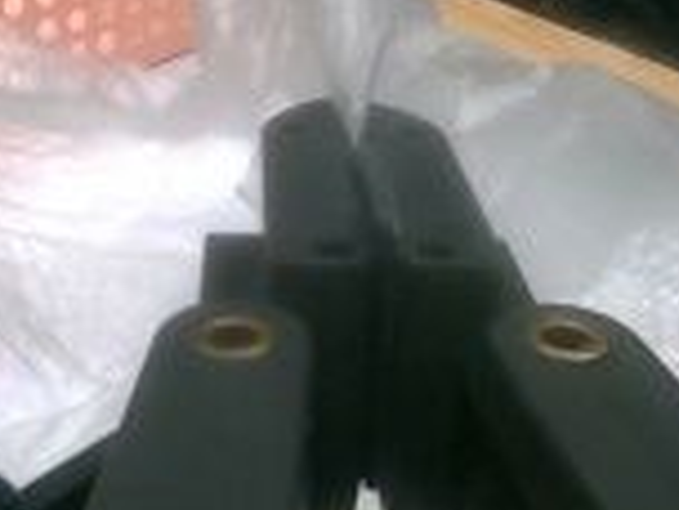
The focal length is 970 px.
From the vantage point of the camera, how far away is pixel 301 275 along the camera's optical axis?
0.260 ft

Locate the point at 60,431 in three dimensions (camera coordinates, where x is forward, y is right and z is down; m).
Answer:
(0.273, -0.079, 0.049)

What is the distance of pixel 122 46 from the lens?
1.371 feet

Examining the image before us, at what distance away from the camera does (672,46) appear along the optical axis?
183.7 centimetres

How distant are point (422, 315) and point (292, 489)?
25mm

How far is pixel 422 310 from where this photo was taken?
7.9 centimetres

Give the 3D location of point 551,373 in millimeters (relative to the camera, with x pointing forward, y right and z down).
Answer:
(69, 14, 8)

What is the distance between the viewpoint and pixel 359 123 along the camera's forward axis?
11.3 centimetres

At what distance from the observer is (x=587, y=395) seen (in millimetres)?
67

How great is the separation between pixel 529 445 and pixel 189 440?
0.022 metres

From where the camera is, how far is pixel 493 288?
79 millimetres

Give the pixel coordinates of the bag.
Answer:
(60, 176)

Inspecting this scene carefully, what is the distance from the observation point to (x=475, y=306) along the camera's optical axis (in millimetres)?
79
